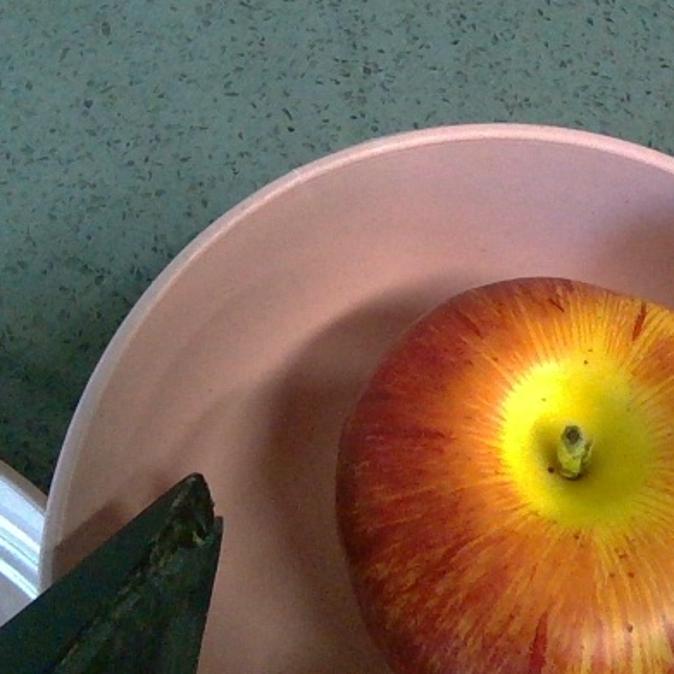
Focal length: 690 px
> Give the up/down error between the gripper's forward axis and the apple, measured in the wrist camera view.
Up 0.008 metres
